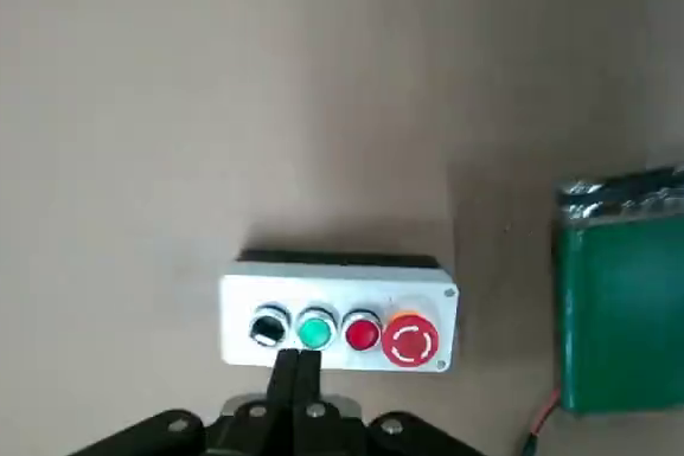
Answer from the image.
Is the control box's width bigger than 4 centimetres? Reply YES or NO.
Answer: YES
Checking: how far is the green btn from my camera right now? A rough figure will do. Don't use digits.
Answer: thirty-three centimetres
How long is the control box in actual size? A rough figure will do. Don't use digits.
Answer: seventeen centimetres
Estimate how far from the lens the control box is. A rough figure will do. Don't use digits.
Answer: thirty-four centimetres
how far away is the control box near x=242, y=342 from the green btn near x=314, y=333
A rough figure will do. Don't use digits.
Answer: six centimetres
